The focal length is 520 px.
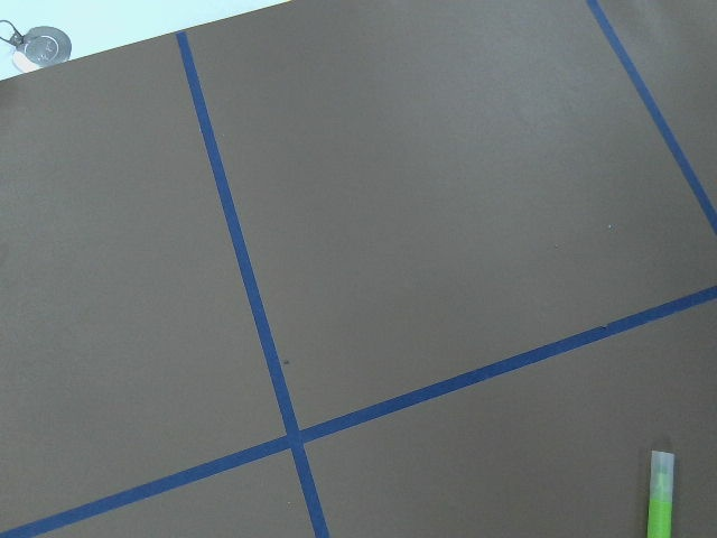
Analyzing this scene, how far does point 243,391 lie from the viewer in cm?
42.1

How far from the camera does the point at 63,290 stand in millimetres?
444

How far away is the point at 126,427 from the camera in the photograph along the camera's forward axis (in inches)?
16.30

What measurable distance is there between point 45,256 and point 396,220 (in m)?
0.308

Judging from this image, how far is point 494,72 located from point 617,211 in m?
0.175

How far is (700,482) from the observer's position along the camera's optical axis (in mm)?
403

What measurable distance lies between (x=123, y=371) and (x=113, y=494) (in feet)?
0.309

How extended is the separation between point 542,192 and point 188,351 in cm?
33.8

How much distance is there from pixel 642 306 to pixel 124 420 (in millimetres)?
437

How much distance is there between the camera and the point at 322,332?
434 mm

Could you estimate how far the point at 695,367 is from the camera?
1.399ft

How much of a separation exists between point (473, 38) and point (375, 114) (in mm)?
129

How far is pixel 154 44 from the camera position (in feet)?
1.675

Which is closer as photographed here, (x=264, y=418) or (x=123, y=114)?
(x=264, y=418)

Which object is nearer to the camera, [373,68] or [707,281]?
[707,281]

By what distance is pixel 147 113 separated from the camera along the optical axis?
490 mm

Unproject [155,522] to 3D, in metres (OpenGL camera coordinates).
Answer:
(-0.155, -0.192, -0.395)

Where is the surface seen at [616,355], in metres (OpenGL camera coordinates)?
(0.213, -0.070, -0.429)

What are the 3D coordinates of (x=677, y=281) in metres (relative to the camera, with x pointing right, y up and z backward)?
(0.274, -0.009, -0.446)

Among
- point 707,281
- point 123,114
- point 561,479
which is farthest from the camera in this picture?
point 123,114

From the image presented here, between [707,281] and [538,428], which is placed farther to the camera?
[707,281]

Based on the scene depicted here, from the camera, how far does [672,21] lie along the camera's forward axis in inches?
20.39

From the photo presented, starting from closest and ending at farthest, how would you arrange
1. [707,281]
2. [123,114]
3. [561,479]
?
[561,479], [707,281], [123,114]
